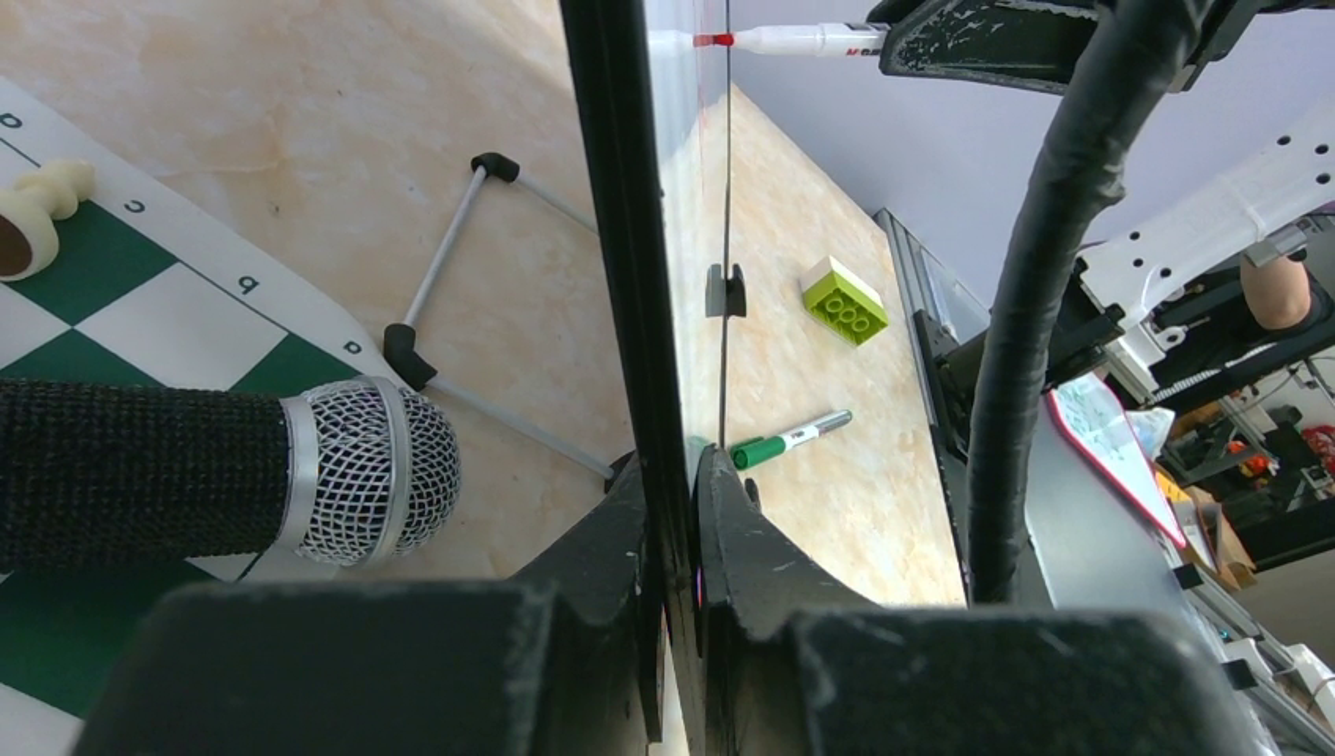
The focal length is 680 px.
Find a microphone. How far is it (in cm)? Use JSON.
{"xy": [150, 473], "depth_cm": 13.9}
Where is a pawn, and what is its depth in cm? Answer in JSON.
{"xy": [48, 192], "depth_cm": 18.0}
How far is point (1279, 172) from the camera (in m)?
0.47
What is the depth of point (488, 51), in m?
0.41
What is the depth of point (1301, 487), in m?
4.50
